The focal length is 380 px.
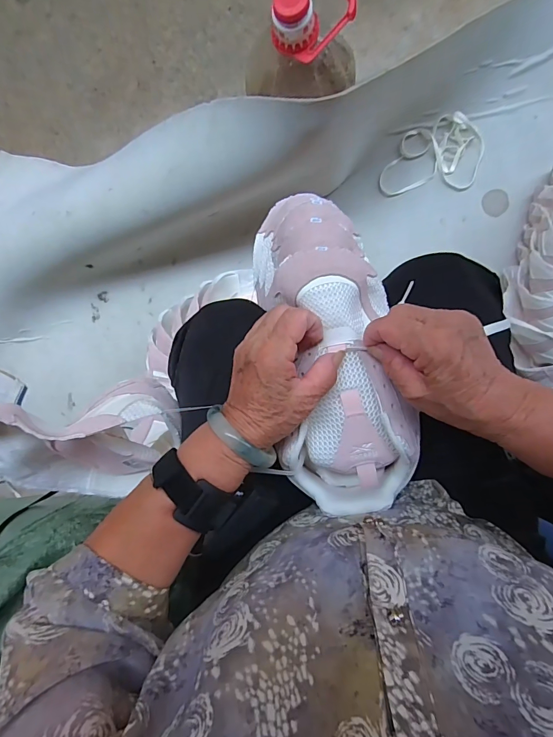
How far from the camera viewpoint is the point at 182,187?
2.077 feet

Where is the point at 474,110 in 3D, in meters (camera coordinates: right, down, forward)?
(0.363, -0.473, 0.720)

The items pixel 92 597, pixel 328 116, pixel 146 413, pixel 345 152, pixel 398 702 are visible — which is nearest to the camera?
pixel 398 702

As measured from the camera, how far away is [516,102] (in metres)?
0.723

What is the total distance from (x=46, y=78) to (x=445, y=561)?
1192mm

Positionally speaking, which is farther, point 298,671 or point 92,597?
point 92,597

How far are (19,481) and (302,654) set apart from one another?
341 mm

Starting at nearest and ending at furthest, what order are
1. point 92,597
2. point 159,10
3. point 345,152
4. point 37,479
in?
point 92,597
point 37,479
point 345,152
point 159,10

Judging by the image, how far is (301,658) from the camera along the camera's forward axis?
192 millimetres

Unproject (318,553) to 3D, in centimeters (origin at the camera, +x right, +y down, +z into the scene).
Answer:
(2.7, 12.1, 24.6)

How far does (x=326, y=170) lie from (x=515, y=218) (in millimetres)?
362

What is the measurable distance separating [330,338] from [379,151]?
24.01 inches

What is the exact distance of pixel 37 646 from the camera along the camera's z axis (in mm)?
228

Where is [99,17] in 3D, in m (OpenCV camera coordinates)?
(-0.393, -0.779, 0.871)

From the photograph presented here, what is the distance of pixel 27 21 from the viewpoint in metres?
0.891

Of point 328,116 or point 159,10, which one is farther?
point 159,10

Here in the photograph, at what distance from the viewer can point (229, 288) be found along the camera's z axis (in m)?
0.689

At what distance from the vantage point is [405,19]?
774mm

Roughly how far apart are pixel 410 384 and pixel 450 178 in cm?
65.2

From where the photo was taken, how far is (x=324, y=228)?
1.136ft

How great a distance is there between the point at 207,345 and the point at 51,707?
27.4 cm

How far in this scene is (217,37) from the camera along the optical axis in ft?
2.729
